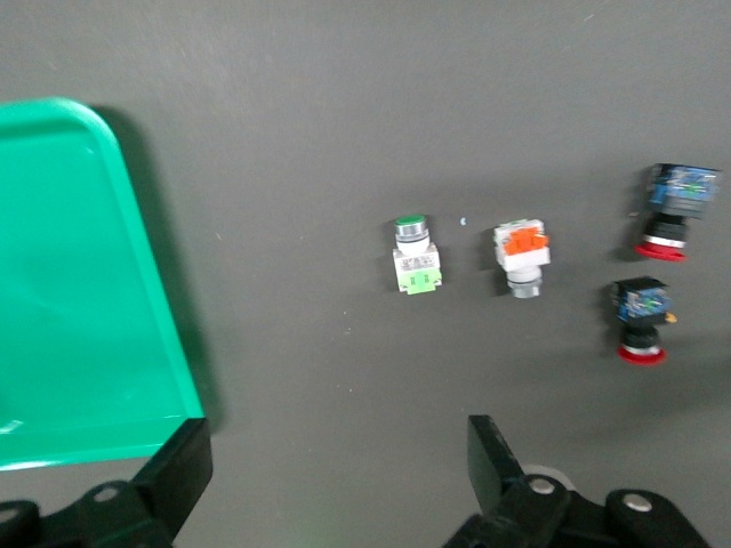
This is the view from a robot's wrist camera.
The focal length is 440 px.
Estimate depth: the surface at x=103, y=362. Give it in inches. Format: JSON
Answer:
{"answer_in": 16.9}
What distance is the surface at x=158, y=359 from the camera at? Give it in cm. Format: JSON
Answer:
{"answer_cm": 42.8}
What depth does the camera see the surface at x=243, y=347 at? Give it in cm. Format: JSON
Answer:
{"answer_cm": 42.8}
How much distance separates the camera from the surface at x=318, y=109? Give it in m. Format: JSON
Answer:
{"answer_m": 0.350}
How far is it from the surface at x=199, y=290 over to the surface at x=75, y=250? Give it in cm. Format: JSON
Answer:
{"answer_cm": 11.1}
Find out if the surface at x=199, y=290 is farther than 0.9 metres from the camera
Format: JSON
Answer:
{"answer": false}
